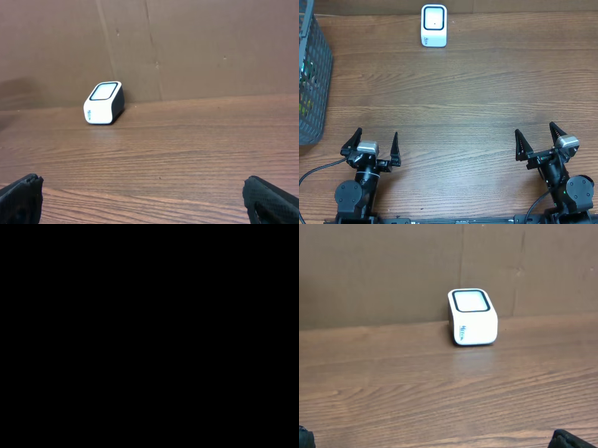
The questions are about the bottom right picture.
Straight-line distance, gripper fingertips to the scanner near [473, 316] in centimetres?
41.7 cm

